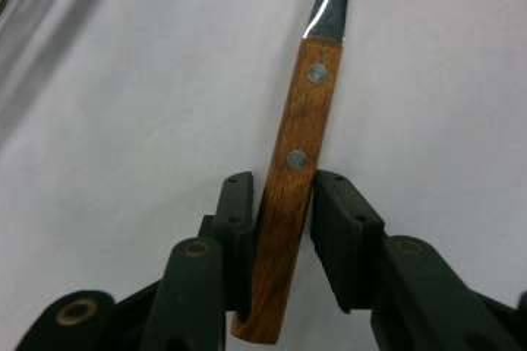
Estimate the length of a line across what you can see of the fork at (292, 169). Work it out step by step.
Actual span ≈ 1.2 cm
Endpoints: (272, 165), (313, 174)
Apparent span = √((313 − 272)² + (174 − 165)²) = 42 px
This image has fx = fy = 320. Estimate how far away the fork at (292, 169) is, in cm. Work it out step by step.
Distance from the camera = focal length × actual span ÷ apparent span = 320 × 1.2 ÷ 42 = 9.1 cm
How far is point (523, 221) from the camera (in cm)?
10.8
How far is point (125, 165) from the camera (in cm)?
11.0
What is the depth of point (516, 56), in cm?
10.7
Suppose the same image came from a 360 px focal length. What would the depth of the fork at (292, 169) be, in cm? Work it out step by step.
Distance from the camera = focal length × actual span ÷ apparent span = 360 × 1.2 ÷ 42 = 10.3 cm
